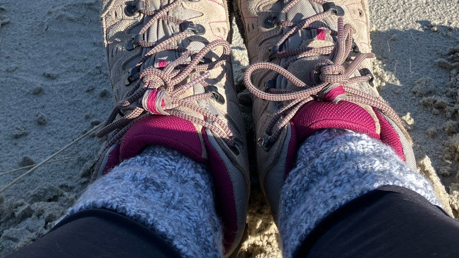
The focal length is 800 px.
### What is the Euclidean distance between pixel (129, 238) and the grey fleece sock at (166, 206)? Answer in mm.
43

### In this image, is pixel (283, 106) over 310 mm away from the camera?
yes

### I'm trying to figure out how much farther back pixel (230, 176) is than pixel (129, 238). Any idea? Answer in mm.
90

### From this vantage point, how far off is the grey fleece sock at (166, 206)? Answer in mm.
510

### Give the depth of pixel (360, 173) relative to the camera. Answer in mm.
496

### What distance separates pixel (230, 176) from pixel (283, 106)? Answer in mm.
64

